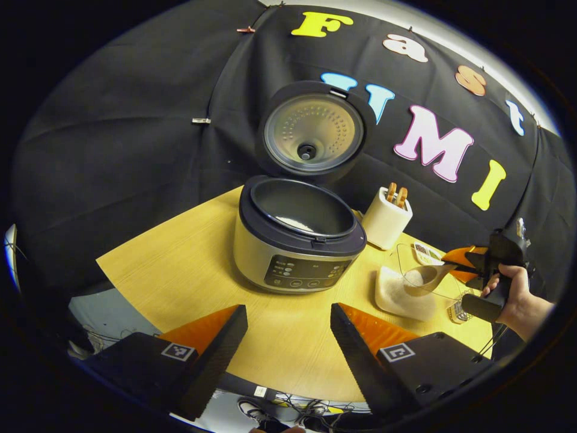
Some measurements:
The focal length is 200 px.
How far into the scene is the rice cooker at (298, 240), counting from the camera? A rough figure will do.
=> about 261 millimetres
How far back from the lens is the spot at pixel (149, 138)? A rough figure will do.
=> about 569 millimetres
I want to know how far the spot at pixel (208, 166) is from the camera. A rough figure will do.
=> about 883 millimetres
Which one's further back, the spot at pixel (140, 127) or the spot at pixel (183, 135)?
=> the spot at pixel (183, 135)
